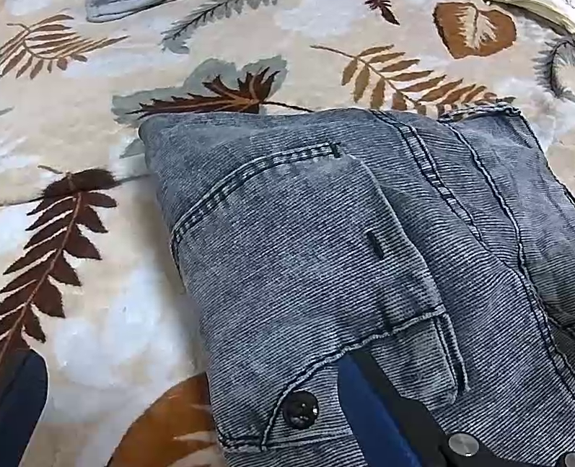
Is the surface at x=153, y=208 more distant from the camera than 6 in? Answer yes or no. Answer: yes
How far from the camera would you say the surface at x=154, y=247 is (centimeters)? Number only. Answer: 24.1
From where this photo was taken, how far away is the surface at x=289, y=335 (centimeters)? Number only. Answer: 16.6
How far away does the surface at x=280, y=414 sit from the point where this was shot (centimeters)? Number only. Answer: 15.5
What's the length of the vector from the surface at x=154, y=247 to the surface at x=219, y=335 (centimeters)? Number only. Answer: 8.9
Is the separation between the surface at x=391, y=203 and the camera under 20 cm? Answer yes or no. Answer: yes
